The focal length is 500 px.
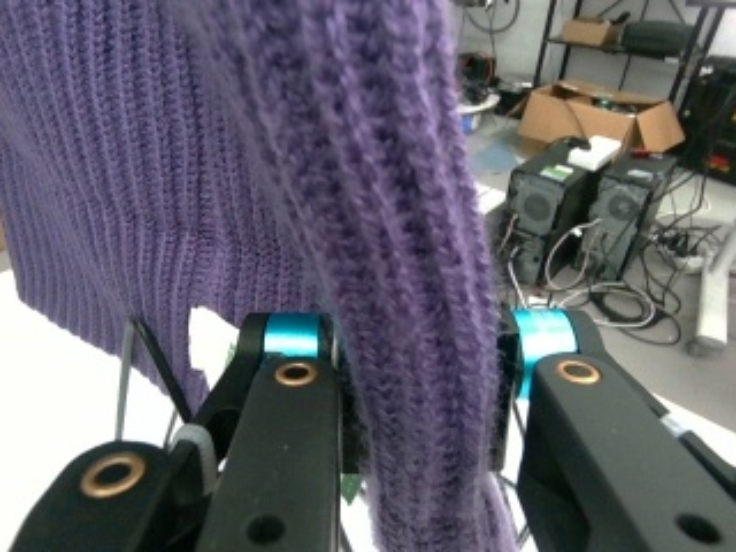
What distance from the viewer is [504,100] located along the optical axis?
2.92 meters

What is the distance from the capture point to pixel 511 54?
299.2 cm

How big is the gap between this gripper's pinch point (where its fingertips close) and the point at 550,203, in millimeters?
1417

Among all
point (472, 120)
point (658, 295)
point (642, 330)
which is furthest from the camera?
point (472, 120)

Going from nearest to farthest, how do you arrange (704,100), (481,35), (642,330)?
(642,330) → (704,100) → (481,35)

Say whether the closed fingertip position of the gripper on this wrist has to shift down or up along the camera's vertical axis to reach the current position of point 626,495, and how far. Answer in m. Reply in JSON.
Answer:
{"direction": "down", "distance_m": 0.016}

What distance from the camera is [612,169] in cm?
151.4

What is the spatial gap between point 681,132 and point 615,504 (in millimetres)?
2755

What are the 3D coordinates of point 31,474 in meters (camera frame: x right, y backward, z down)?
(-0.200, -0.288, 0.118)

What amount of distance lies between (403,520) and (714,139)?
2766 millimetres

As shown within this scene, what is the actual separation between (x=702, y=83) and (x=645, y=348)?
5.075 feet

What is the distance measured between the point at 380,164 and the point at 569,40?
305.6 cm

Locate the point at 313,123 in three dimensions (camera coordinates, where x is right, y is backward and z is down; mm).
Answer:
(-7, -66, -20)

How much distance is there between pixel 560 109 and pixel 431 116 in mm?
2503

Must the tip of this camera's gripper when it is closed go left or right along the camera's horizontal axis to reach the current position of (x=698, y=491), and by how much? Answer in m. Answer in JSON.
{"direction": "right", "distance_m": 0.028}

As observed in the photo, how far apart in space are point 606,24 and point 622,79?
34.0 centimetres

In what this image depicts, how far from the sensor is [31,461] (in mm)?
296

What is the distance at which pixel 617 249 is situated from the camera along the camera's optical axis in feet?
5.07

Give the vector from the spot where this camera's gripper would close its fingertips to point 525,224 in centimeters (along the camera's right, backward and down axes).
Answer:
(46.2, -138.7, -16.0)

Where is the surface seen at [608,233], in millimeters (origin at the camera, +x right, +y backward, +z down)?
(731, -1537, -130)

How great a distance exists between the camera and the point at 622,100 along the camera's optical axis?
242.7 centimetres

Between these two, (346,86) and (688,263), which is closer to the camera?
(346,86)

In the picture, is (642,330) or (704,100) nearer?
(642,330)

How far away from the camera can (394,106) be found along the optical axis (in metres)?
0.07

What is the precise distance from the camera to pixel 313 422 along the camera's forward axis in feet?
0.21

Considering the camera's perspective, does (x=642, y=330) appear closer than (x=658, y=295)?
Yes

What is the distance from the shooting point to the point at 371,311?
0.08 m
